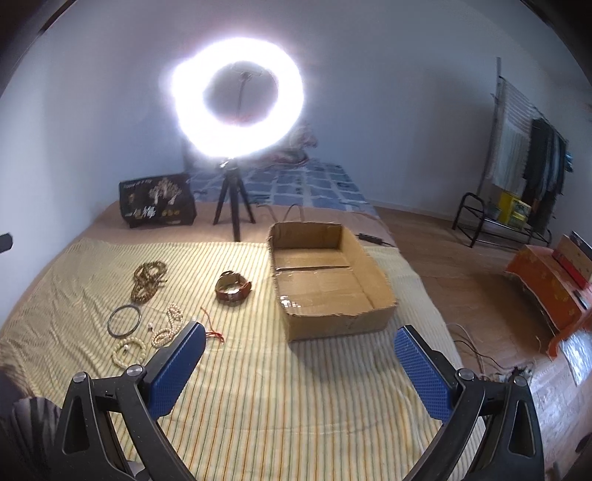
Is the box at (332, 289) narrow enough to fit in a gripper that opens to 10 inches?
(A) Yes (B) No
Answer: A
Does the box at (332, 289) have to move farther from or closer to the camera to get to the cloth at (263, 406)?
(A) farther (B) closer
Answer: B
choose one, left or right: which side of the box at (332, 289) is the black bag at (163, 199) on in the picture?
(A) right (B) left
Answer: B
